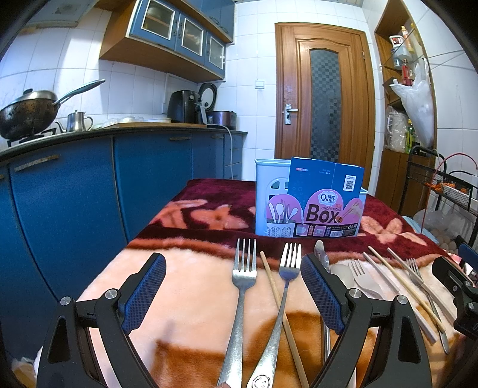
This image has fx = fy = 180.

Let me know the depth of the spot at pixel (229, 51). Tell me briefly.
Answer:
The spot at pixel (229, 51) sits 52 inches from the camera.
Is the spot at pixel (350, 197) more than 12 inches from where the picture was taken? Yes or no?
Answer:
no
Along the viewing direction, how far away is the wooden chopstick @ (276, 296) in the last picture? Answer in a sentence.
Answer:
The wooden chopstick @ (276, 296) in the last picture has a depth from the camera of 6 inches.
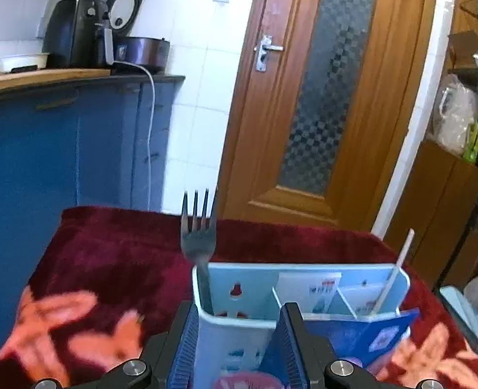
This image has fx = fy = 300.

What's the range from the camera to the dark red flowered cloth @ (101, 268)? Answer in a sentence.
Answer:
From the lens, the dark red flowered cloth @ (101, 268) is about 13 inches away.
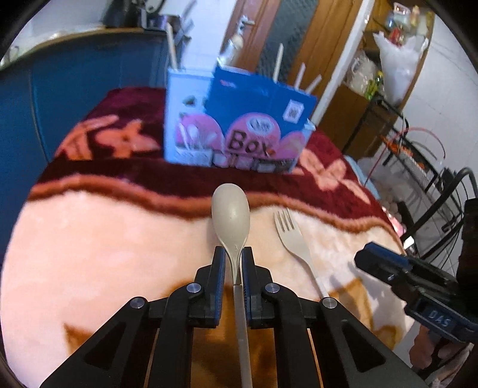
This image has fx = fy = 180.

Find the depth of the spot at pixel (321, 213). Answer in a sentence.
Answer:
The spot at pixel (321, 213) appears at a camera distance of 9 inches.
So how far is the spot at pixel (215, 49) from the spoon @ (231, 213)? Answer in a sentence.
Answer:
The Euclidean distance from the spot at pixel (215, 49) to the spoon @ (231, 213) measures 58 inches.
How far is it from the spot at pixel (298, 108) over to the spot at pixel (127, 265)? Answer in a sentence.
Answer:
Measured point to point, the spot at pixel (298, 108) and the spot at pixel (127, 265) are 9 inches apart.
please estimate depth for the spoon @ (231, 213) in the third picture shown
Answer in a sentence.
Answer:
From where the picture was taken, the spoon @ (231, 213) in the third picture shown is about 5 inches away.
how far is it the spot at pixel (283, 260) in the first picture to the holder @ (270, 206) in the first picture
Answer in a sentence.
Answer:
Taking depth into account, the spot at pixel (283, 260) in the first picture and the holder @ (270, 206) in the first picture are 3 inches apart.
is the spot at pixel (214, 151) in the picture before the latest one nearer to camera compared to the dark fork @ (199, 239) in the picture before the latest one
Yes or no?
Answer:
no
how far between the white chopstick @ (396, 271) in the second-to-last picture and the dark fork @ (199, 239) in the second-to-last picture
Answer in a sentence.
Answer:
The distance separating the white chopstick @ (396, 271) in the second-to-last picture and the dark fork @ (199, 239) in the second-to-last picture is roughly 7 inches.
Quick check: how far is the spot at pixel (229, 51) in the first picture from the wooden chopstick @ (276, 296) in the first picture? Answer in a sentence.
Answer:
The estimated distance from the wooden chopstick @ (276, 296) in the first picture to the spot at pixel (229, 51) in the first picture is 76 inches.
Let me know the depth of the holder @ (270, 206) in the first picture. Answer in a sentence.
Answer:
The z-distance from the camera to the holder @ (270, 206) in the first picture is 10 inches.
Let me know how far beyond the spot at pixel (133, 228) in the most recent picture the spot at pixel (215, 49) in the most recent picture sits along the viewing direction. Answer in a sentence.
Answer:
Taking the spot at pixel (133, 228) in the most recent picture as the reference, the spot at pixel (215, 49) in the most recent picture is farther away by 35 inches.
